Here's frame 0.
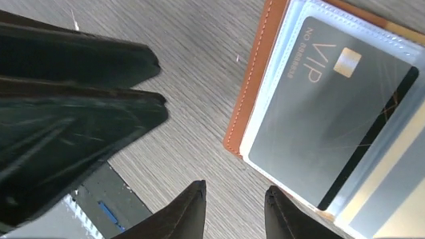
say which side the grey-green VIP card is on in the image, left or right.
right
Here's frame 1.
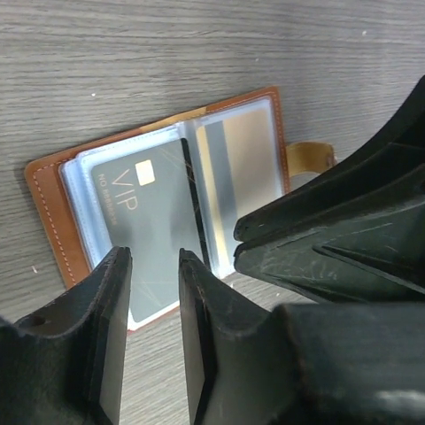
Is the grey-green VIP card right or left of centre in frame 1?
left
